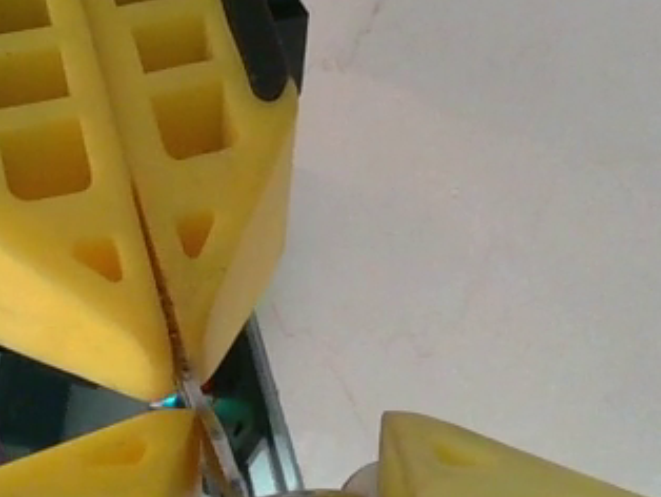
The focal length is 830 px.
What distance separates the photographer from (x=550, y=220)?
1.071 ft

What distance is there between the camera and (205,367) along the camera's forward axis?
10.1 cm

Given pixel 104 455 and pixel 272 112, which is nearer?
pixel 104 455

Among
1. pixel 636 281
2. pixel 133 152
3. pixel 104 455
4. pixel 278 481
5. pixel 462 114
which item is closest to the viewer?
pixel 104 455

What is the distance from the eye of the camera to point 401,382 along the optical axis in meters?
0.383

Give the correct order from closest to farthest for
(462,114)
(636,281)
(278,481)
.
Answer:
(636,281), (462,114), (278,481)

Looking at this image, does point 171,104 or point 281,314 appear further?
point 281,314

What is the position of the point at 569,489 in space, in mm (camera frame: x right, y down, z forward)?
(21, 21, 77)

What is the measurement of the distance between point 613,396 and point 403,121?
0.197 metres

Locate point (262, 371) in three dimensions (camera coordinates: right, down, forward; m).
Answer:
(-0.041, 0.072, 0.500)

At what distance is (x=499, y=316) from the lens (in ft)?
1.111

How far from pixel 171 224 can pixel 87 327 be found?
0.016 m

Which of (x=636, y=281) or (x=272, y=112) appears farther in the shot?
(x=636, y=281)

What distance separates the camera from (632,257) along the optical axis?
0.289m

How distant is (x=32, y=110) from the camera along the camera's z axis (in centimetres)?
9.9

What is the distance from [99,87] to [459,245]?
28.2 centimetres

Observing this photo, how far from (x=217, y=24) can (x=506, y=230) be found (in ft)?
0.834

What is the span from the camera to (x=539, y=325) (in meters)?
0.318

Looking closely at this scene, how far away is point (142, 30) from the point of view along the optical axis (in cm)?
10.7

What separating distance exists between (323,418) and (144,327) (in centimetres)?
34.5

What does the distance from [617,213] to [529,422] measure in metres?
0.081

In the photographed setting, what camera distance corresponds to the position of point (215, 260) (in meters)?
0.100

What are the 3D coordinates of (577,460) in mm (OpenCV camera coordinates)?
(82, 69, 290)
